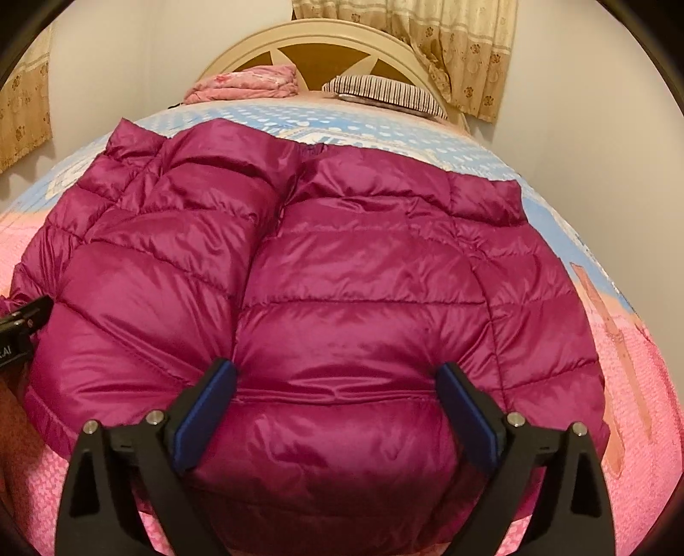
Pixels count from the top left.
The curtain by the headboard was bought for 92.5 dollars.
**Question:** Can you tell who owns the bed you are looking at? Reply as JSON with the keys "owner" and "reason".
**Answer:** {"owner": null, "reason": "I can't tell who owns the bed from a photo"}

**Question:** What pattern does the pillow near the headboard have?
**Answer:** Dark and light stripes

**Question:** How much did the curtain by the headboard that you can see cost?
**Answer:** The curtain by the headboard cost 92.5 dollars.

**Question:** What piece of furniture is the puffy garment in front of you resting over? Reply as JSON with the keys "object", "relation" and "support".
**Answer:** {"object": "puffy garment", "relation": "on", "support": "bed"}

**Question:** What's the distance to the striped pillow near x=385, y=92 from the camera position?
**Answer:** 1.014 m

